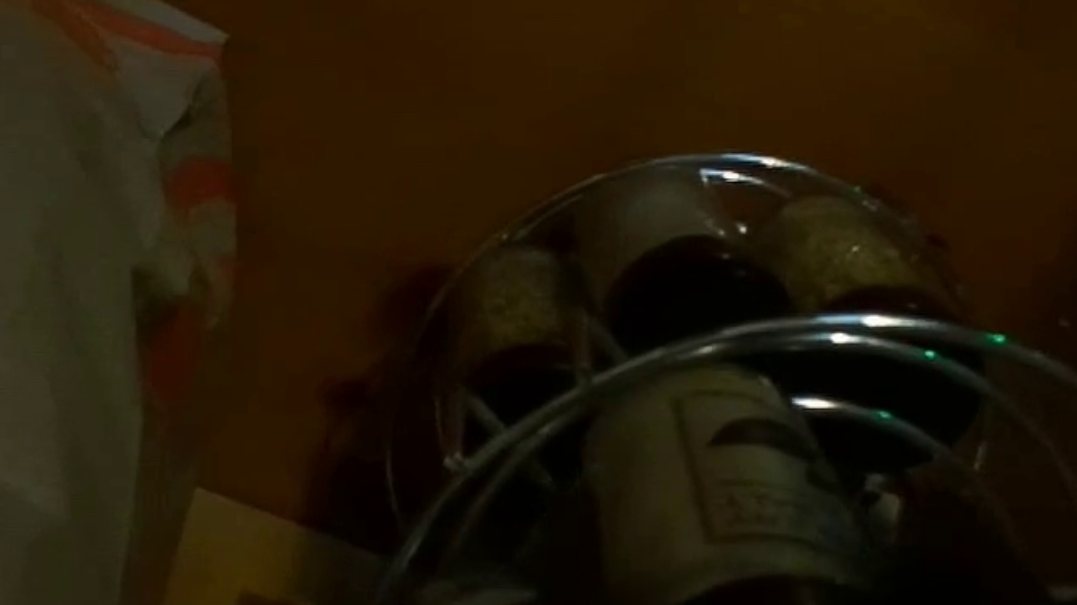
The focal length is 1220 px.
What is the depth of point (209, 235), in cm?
31.9
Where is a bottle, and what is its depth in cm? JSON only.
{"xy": [677, 280], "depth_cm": 30.6}
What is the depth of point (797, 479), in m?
0.183
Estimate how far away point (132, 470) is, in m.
0.182
